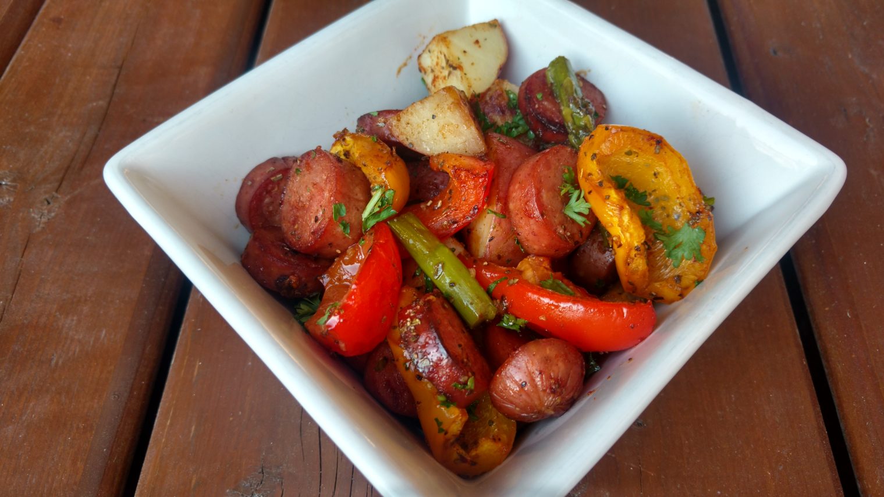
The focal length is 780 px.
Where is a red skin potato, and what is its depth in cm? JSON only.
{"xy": [490, 224], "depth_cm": 27.0}
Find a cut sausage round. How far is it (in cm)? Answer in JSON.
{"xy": [443, 349], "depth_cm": 24.1}
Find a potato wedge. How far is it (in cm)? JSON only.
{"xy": [439, 125], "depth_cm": 28.1}
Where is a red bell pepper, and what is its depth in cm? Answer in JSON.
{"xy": [568, 311], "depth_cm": 24.6}
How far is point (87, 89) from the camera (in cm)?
39.0
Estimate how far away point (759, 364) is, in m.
0.31
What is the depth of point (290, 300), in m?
0.28
